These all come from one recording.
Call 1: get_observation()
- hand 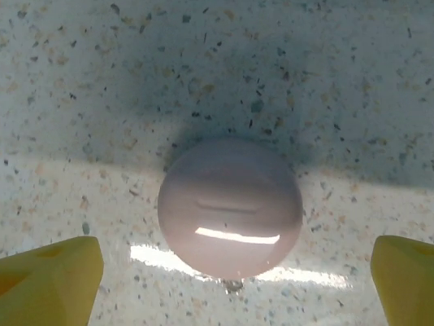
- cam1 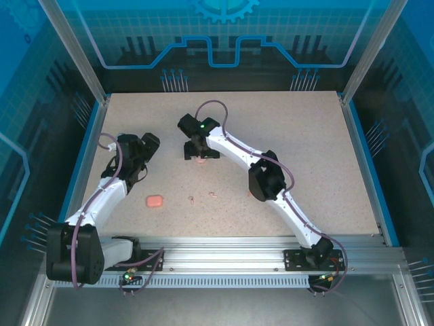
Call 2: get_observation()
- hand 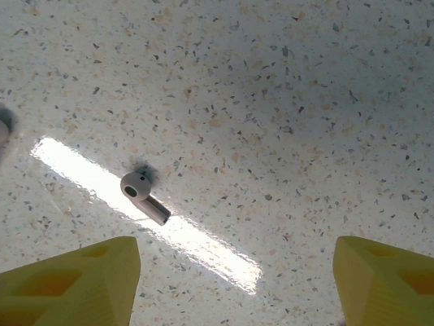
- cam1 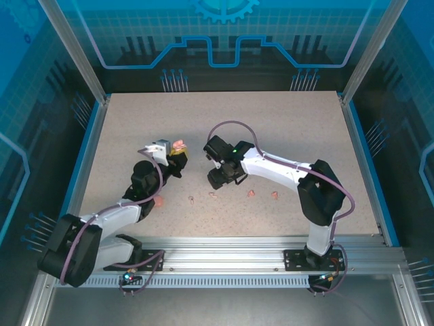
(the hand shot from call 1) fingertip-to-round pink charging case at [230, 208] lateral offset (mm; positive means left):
2
